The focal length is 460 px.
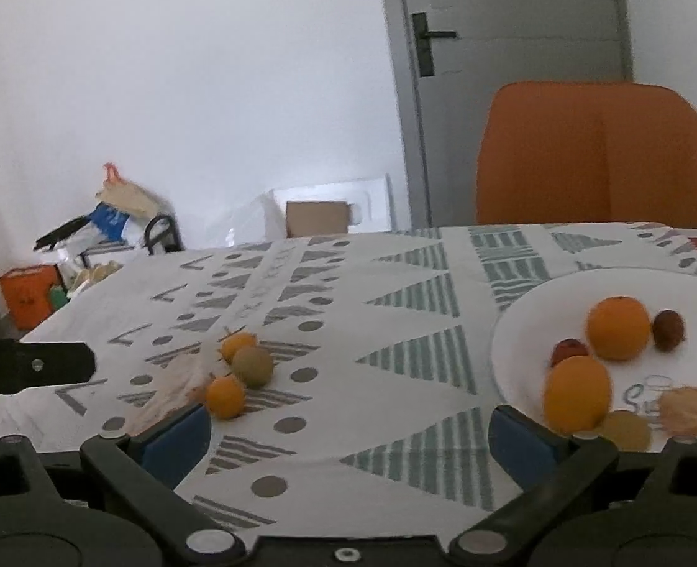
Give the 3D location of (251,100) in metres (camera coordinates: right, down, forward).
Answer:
(-0.371, -0.701, 1.656)

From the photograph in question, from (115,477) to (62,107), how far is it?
232.2 cm

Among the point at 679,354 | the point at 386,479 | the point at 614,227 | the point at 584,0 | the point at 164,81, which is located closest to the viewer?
the point at 386,479

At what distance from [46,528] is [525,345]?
0.244 m

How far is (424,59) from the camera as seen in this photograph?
58.34 inches

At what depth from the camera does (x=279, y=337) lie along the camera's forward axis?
13.04 inches

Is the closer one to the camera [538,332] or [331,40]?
[538,332]

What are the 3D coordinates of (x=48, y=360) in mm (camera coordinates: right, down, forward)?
(-135, 34, 176)

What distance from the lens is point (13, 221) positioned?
6.918ft

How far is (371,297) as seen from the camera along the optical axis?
0.378 metres

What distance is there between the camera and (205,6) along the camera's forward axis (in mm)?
1513

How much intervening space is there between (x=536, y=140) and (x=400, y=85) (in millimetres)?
1002

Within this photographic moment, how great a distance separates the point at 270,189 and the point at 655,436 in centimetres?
173.3

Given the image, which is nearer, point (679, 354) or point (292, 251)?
point (679, 354)

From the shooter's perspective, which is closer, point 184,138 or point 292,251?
point 292,251

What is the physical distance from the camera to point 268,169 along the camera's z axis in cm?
176.4

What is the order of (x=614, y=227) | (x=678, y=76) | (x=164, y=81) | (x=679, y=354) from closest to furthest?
(x=679, y=354), (x=614, y=227), (x=678, y=76), (x=164, y=81)

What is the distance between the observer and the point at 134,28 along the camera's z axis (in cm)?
158.0

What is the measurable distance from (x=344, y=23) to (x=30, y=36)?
157.0 centimetres

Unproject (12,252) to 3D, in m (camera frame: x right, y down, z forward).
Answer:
(-1.976, -0.196, 2.202)

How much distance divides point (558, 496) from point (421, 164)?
1.665 m

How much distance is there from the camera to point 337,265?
45.2cm

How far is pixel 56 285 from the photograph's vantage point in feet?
6.601
